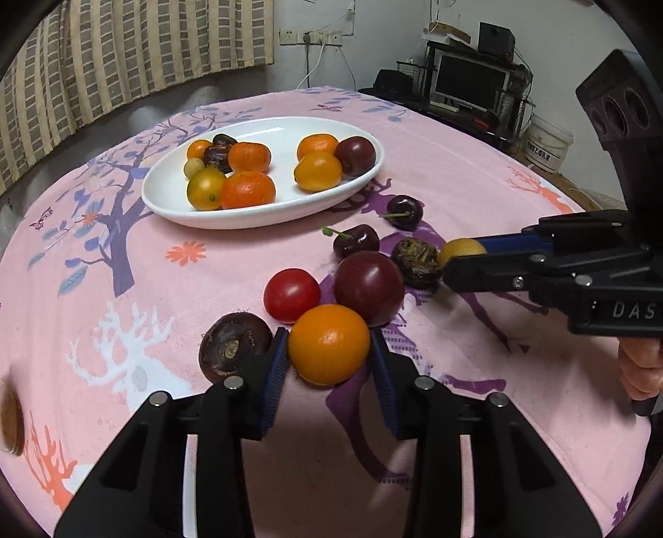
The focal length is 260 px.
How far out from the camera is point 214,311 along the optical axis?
144mm

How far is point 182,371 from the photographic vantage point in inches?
4.62

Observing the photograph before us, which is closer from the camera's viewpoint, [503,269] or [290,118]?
[503,269]

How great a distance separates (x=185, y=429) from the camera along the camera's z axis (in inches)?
2.54

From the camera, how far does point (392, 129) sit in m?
0.357

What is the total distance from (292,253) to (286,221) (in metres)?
0.024

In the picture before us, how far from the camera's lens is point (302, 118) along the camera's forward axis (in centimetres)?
31.4

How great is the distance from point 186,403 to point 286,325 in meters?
0.077

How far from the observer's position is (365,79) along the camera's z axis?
1.086 meters

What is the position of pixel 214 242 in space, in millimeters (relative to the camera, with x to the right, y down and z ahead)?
(-88, -23, 183)

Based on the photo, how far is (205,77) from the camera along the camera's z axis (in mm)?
693

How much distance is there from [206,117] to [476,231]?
20.50 inches

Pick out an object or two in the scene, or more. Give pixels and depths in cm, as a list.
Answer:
- red tomato (291,295): 12.9 cm
- white oval plate (265,128): 31.6 cm
- monitor (470,83): 93.8 cm
- orange fruit (328,344): 10.3 cm
- dark plum (369,288): 12.3 cm

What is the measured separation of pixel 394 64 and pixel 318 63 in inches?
19.92

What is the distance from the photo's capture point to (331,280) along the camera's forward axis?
0.533 feet

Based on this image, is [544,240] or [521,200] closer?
[544,240]

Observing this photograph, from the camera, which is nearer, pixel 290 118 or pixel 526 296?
pixel 526 296

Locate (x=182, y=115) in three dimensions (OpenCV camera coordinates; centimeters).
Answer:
(-33.1, -35.8, 42.8)
